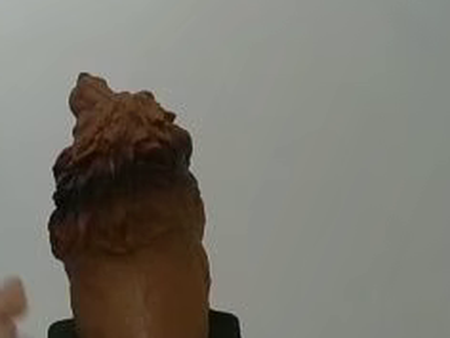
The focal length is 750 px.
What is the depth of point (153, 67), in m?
0.365
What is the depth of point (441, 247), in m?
0.274
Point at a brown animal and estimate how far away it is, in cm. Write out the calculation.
Location: (128, 220)
Endpoints: (70, 290), (209, 276)
Size in pixels = sqrt((209 - 70)**2 + (290 - 276)**2) = 140 px
Actual size ~ 2.9 cm
Depth = focal length * actual size / size in pixels = 750 * 2.9 / 140 = 15.5 cm
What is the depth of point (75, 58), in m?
0.375
